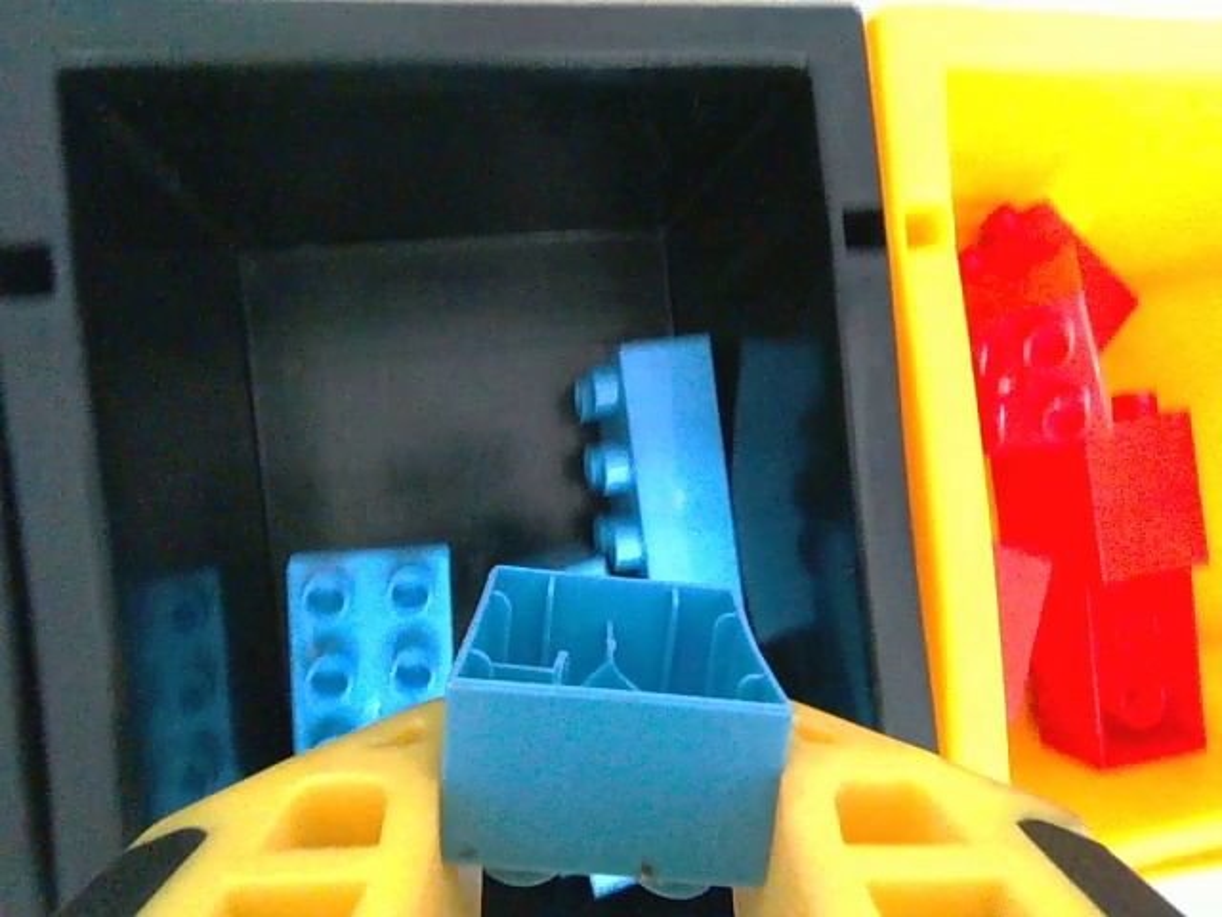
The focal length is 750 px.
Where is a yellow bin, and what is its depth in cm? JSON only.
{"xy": [1089, 113], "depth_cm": 13.5}
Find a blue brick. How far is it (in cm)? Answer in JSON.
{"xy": [655, 463], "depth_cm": 14.8}
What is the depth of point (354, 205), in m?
0.145
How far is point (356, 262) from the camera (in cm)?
16.7
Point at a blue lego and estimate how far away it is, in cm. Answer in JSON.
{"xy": [371, 631], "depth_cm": 15.0}
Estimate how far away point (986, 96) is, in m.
0.123
